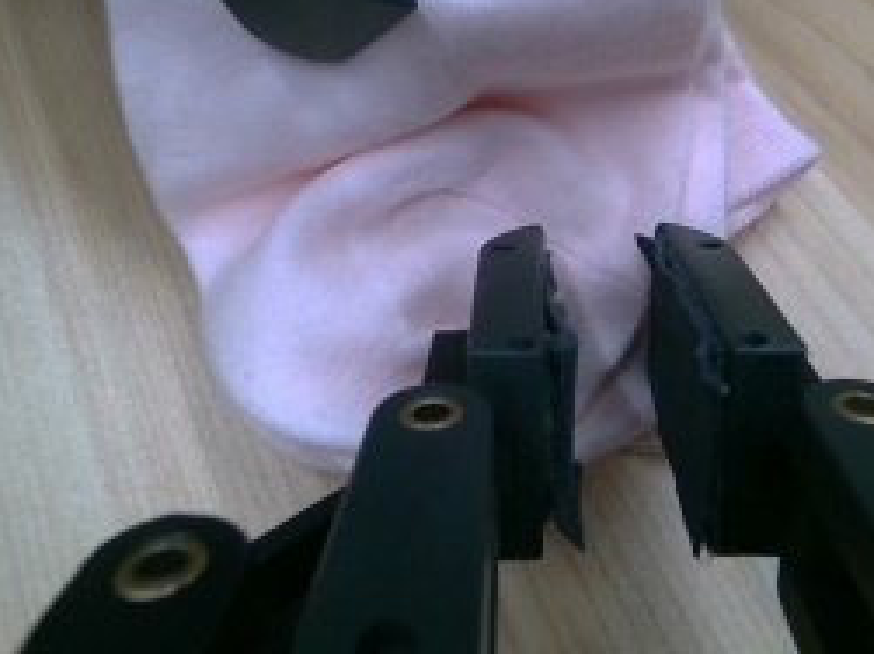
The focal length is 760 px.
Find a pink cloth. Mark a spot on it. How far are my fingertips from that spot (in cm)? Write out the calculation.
Where the fingertips would meet: pixel (595, 280), depth ~ 11.2 cm
Pink cloth: pixel (555, 106), depth ~ 9.9 cm
Forward = object depth - fingertip depth = 9.9 - 11.2 = -1.3 cm
Right of the fingertips ~ -0.6 cm
Down from the fingertips ~ -2.4 cm
Straight-line distance = sqrt(forward**2 + right**2 + down**2) = sqrt((-1.3)**2 + (-0.6)**2 + (-2.4)**2) = 2.8 cm
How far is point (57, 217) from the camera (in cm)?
12.6
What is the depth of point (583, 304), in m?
0.094
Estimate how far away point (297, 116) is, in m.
0.097
